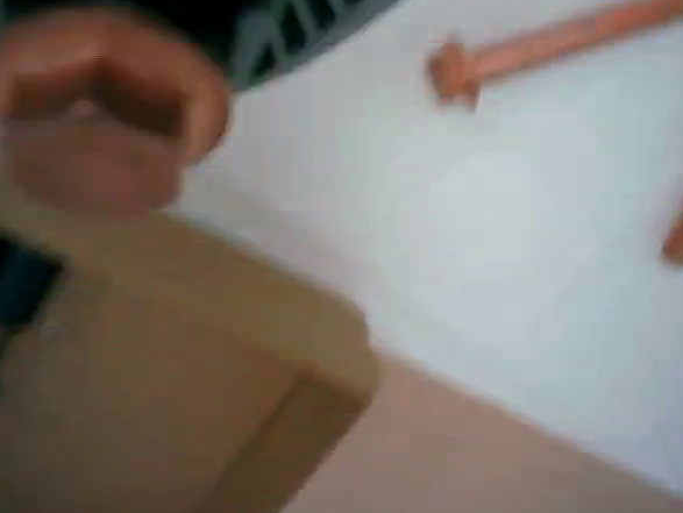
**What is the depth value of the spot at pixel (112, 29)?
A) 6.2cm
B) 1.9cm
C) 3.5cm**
A)

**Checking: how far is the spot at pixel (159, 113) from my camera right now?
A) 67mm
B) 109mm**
A)

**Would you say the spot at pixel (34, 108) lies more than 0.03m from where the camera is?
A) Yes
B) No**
A)

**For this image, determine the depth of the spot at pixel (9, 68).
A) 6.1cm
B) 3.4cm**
A)

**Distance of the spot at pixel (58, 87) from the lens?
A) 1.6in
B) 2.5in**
B)

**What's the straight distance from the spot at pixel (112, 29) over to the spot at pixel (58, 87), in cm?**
0.9cm

